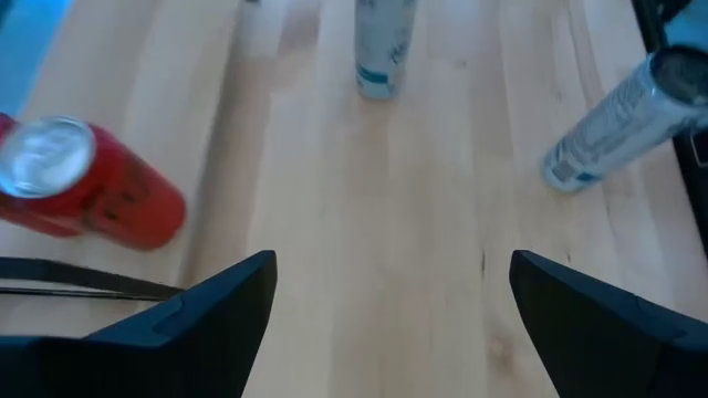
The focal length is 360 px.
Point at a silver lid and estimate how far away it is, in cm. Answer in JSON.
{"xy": [48, 149], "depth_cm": 20.9}
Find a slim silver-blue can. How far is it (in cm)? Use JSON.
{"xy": [374, 32], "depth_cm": 33.4}
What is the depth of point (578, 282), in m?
0.082
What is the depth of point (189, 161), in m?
0.343
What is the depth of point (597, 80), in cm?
43.8
